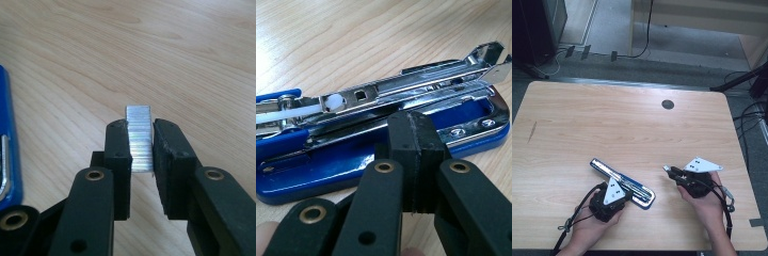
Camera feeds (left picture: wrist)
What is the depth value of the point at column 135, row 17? 25.2 cm
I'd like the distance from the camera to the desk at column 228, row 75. 19.7 cm
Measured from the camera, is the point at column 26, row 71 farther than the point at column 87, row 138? yes
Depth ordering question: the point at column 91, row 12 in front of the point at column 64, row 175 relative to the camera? no
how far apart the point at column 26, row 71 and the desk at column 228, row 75 17.7 cm
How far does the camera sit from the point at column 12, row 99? 18.5 cm
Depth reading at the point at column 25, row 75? 20.3 cm
